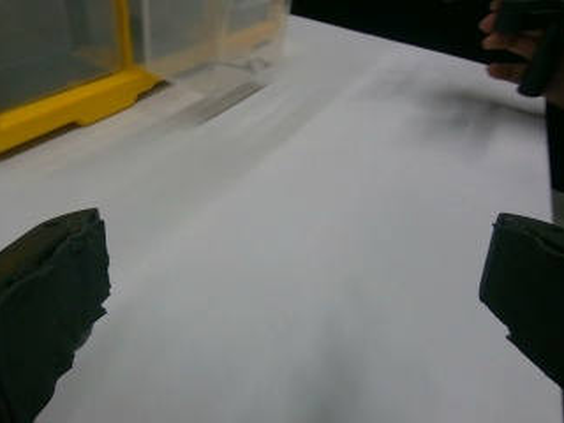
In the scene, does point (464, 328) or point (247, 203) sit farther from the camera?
point (247, 203)

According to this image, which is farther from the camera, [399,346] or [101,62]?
[101,62]

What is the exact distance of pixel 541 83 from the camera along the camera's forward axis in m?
0.395

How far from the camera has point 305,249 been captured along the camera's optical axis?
0.225 metres

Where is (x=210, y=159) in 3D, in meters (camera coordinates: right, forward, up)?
(-0.053, 0.278, 0.038)

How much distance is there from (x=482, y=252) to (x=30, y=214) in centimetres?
27.3

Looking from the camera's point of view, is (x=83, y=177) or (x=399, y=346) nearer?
(x=399, y=346)

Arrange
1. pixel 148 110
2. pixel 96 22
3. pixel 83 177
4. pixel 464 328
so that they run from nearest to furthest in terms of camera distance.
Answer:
pixel 464 328, pixel 83 177, pixel 96 22, pixel 148 110

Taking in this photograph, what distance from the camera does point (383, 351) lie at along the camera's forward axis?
0.602 ft

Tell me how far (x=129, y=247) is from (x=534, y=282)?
0.181 meters

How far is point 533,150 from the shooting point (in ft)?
1.213

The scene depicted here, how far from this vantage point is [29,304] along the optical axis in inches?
2.33

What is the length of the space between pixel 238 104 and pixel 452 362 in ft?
0.869

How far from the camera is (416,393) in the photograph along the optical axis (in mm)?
171

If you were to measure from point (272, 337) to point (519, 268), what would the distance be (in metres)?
0.119

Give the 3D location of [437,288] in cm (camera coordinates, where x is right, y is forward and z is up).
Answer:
(8.7, 22.0, -4.3)

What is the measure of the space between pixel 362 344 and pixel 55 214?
0.181m

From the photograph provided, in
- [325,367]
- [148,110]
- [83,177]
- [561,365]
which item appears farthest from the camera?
[148,110]

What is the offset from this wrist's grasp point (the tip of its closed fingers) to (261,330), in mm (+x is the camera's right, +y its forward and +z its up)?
(-12, 67, -54)

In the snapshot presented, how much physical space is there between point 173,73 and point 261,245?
17.0 cm

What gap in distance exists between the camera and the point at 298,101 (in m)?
0.375

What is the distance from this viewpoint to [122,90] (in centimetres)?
30.2

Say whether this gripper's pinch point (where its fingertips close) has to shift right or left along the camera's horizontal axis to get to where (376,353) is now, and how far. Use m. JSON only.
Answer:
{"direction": "right", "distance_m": 0.041}

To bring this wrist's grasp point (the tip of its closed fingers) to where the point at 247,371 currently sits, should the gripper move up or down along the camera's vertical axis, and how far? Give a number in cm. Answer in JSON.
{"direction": "down", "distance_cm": 6.7}

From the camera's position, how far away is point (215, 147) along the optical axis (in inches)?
11.46

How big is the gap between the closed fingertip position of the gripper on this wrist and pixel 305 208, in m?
0.141

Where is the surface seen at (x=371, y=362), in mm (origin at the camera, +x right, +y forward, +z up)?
(40, 178, -69)
